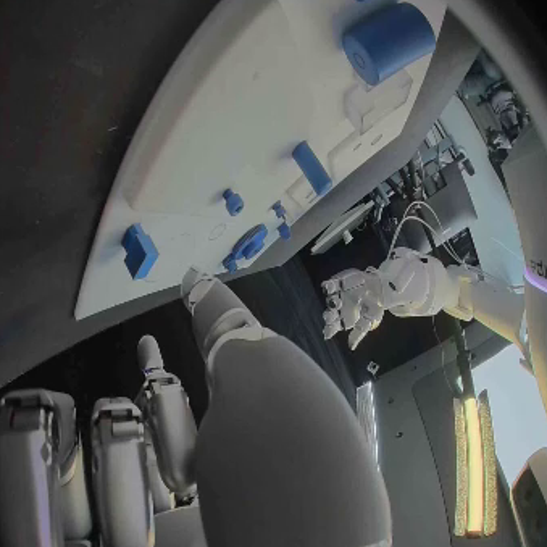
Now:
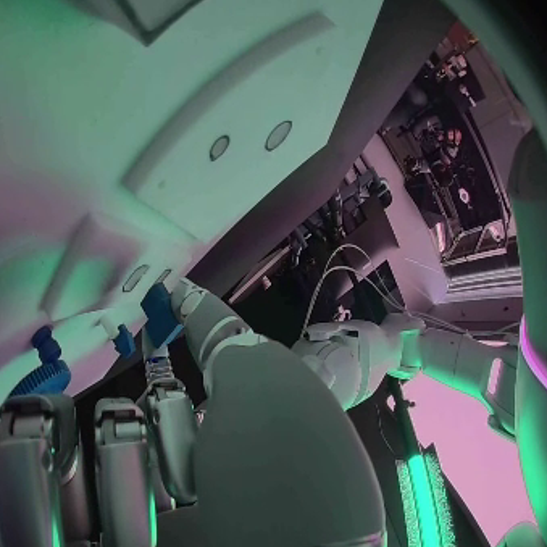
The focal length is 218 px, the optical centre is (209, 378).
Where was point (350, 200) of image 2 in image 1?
[432, 164]
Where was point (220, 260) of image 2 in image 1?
[329, 201]
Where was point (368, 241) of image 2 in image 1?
[447, 206]
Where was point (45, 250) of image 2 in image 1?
[299, 174]
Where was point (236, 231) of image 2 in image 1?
[343, 183]
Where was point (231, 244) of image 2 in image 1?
[338, 191]
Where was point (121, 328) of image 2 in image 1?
[282, 228]
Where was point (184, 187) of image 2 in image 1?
[339, 163]
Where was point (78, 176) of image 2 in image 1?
[318, 155]
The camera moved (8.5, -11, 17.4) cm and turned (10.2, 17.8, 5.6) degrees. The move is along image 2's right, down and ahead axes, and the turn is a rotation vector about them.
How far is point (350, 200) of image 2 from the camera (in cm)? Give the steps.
Same point in image 1: (432, 164)
Lens distortion: too large to triangulate
Estimated depth ≈ 104.1 cm
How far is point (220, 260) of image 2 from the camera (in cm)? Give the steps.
Same point in image 1: (329, 201)
Lens distortion: too large to triangulate
Estimated depth ≈ 30.9 cm
